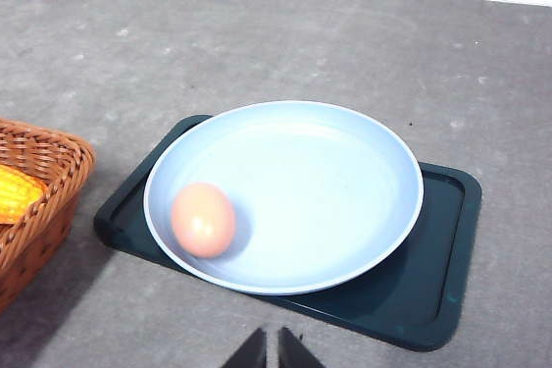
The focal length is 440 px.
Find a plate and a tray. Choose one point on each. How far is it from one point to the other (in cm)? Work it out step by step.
Plate: at (322, 184), depth ≈ 34.7 cm
Tray: at (404, 303), depth ≈ 28.2 cm
Gap across the image ≈ 9.5 cm
Depth gap = 34.7 - 28.2 = 6.5 cm
Distance = √(gap across the image² + depth gap²) = √(9.5² + 6.5²) = 11.5 cm
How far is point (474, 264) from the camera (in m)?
0.31
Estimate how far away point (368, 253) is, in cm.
29.1
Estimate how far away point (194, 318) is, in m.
0.29
